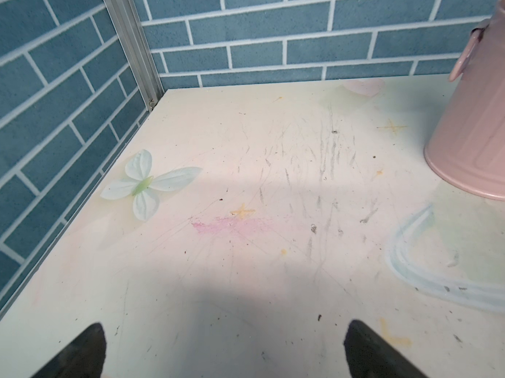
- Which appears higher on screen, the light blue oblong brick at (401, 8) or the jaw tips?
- the light blue oblong brick at (401, 8)
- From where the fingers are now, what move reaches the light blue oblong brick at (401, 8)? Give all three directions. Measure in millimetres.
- right: 232 mm / up: 139 mm / forward: 322 mm
